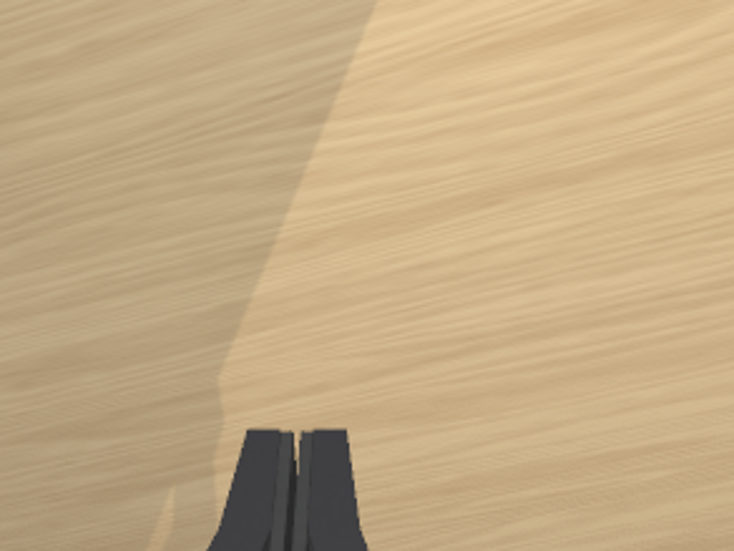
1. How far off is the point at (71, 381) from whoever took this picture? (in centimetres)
26.8 centimetres.
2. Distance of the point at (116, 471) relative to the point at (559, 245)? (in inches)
6.7 inches.
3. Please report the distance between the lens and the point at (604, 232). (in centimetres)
23.8 centimetres.
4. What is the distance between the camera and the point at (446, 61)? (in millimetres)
208 millimetres.
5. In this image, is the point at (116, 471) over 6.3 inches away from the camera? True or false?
True.
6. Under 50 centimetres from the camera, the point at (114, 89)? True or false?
True.
